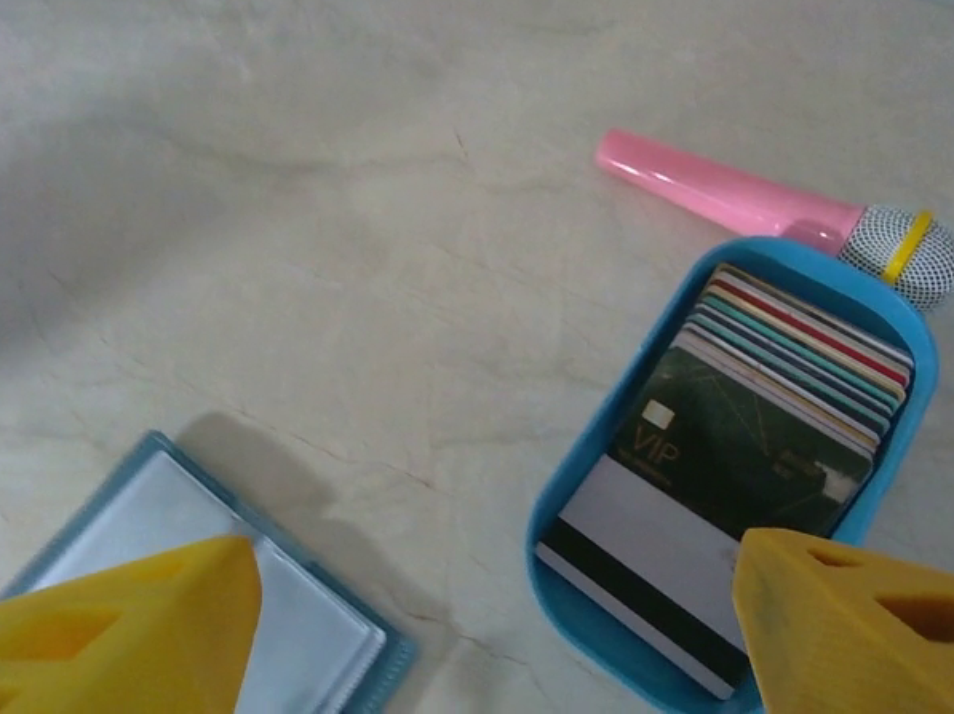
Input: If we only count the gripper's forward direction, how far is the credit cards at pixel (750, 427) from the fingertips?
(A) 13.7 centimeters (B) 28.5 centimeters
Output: (A)
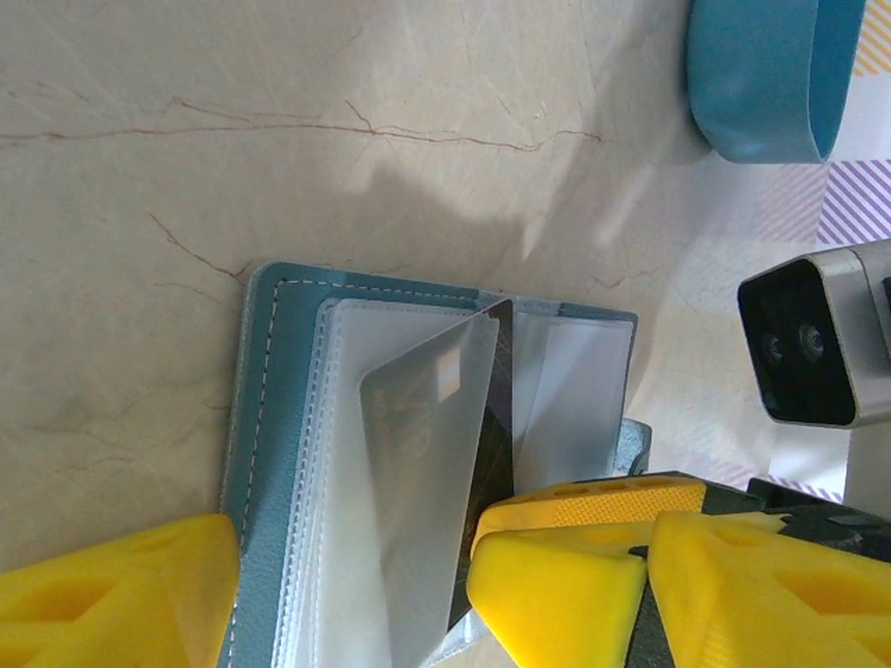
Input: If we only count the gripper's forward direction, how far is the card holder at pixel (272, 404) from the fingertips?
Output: 1.0 centimeters
